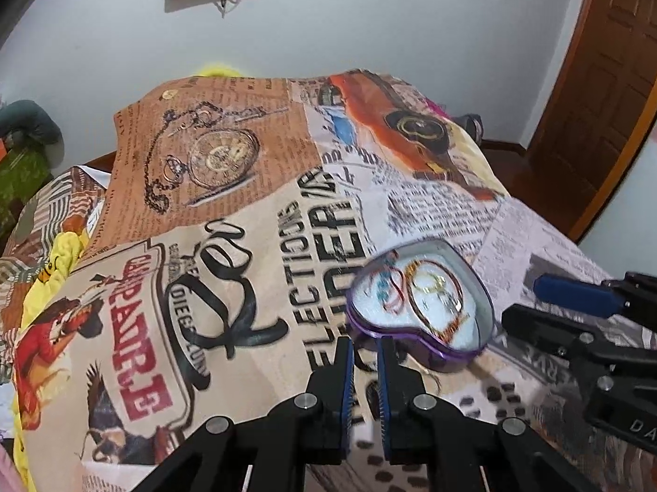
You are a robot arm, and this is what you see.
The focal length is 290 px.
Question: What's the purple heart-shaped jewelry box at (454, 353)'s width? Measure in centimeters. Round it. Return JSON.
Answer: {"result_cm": 10}

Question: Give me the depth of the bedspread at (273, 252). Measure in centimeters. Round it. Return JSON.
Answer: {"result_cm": 22}

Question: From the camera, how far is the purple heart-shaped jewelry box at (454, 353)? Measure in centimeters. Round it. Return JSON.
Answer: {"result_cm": 16}

